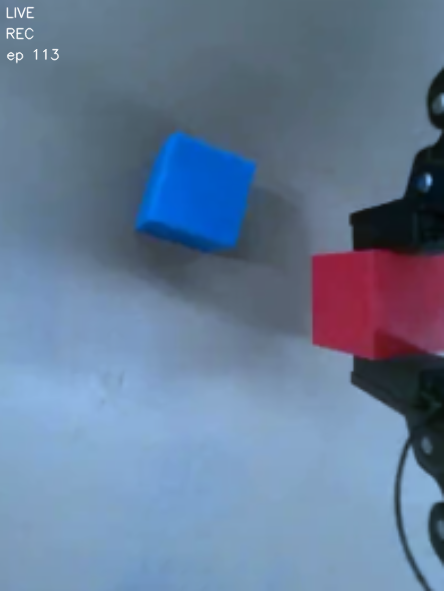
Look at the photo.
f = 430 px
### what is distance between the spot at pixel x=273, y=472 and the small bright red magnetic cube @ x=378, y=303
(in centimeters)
12.4

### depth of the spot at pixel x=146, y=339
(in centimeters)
19.0

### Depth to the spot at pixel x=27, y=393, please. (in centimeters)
17.4

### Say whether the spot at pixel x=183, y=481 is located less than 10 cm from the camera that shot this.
No.

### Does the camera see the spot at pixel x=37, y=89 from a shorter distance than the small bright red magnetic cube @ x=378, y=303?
No.

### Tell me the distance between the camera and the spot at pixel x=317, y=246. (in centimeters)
21.7

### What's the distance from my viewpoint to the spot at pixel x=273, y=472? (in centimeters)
21.2

